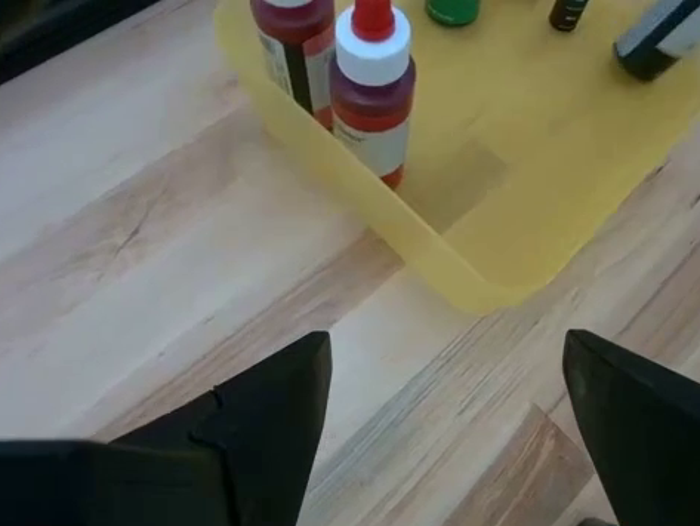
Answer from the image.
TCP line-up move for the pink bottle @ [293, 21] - Left 5.5 centimetres, up 8.4 centimetres.
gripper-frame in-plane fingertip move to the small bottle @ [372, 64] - Left 2.3 centimetres, up 6.6 centimetres.
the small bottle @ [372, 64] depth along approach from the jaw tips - 8.1 centimetres.
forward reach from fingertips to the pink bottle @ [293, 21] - 11.3 centimetres.
